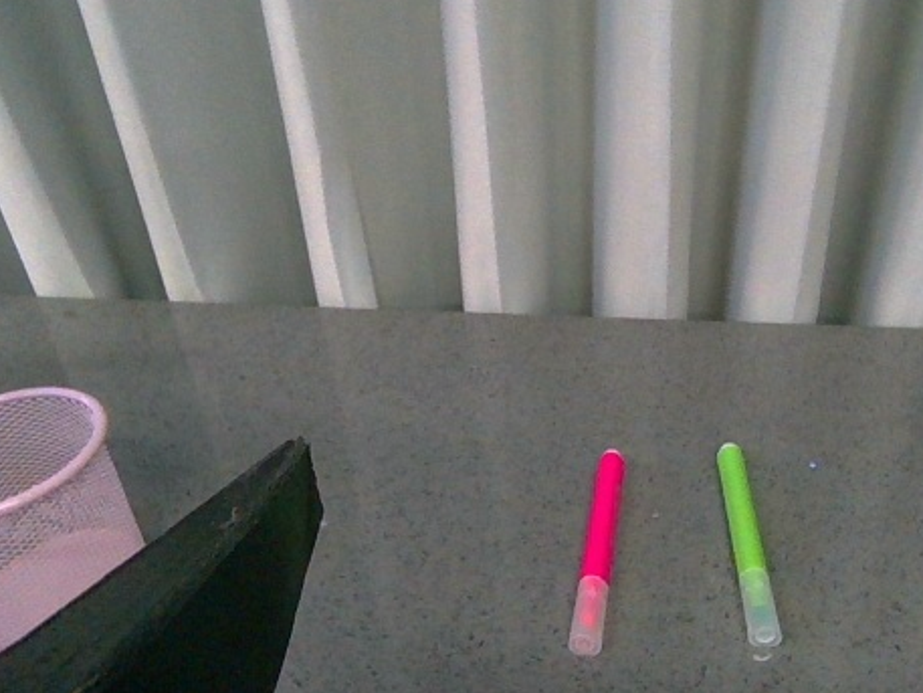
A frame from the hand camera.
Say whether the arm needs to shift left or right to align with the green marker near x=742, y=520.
Right.

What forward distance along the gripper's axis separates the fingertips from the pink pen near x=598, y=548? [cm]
22.1 cm.

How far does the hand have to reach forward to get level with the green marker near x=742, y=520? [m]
0.242 m.

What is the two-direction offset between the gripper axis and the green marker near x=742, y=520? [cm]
Right: 8.5 cm and down: 26.1 cm.

